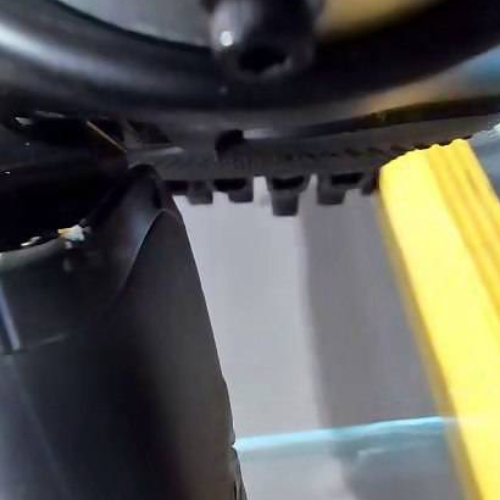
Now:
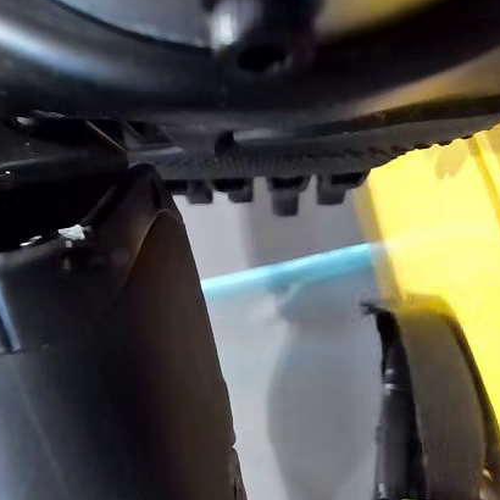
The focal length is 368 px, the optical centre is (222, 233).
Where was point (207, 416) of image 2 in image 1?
on the gripper
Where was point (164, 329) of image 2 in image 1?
on the gripper
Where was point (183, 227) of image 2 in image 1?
on the gripper
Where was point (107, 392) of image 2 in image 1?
on the gripper
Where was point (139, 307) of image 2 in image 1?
on the gripper
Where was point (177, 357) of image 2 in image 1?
on the gripper
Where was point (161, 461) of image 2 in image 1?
on the gripper
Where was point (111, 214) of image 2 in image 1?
on the gripper
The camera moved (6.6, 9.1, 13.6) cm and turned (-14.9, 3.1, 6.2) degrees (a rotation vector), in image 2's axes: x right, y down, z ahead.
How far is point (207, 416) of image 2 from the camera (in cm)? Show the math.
Match in image 1: it moves with the camera, so can't triangulate
Estimated depth ~ 8.0 cm
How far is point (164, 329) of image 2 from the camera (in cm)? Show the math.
Match in image 1: it moves with the camera, so can't triangulate
Estimated depth ~ 7.0 cm
